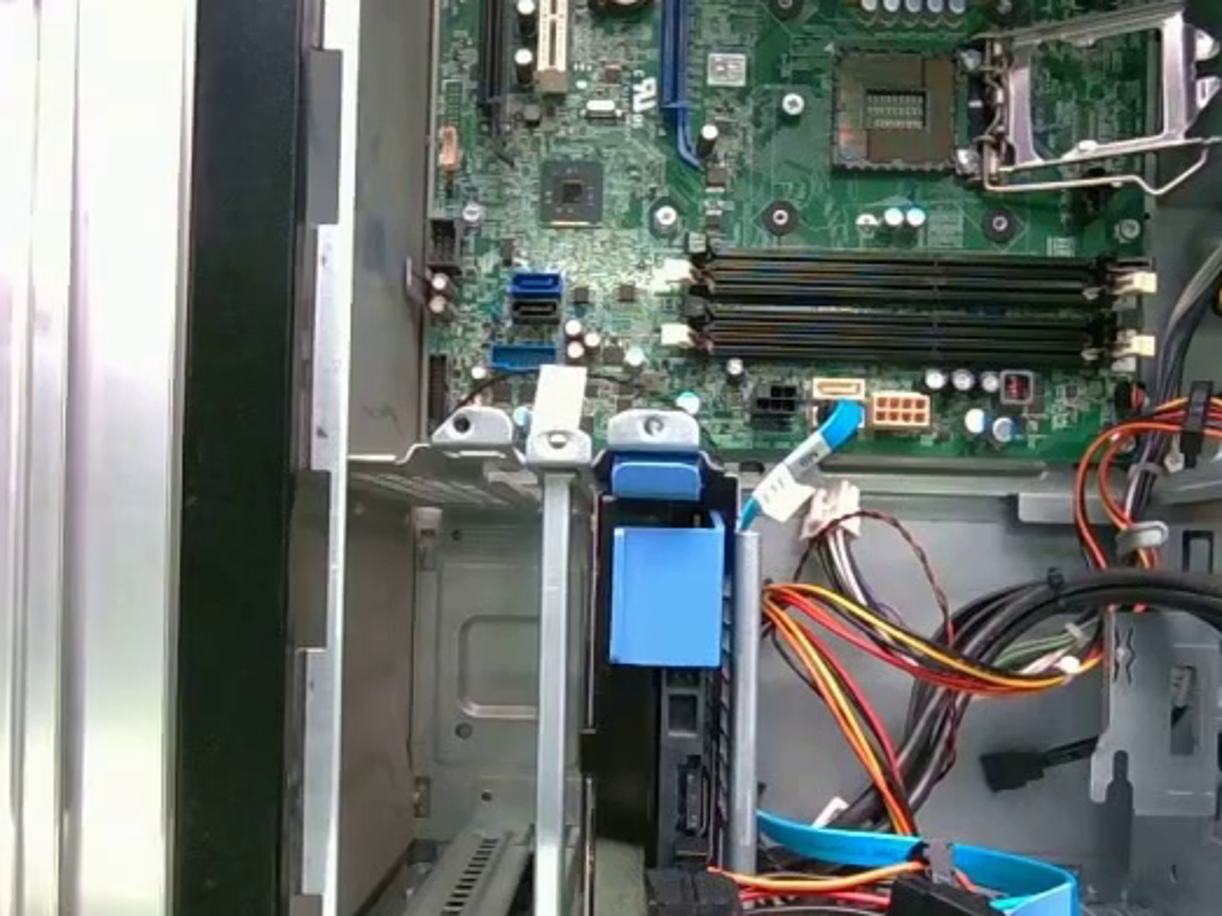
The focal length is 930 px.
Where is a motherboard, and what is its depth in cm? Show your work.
Location: (711, 197)
Opposite edges: (431, 224), (1146, 224)
Apparent span = 1146 - 431 = 715 px
Real span ≈ 24.5 cm
Depth = focal length * real span / apparent span = 930 * 24.5 / 715 = 31.9 cm
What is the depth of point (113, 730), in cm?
33.8
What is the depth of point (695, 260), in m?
0.304
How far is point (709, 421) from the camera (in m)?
0.317
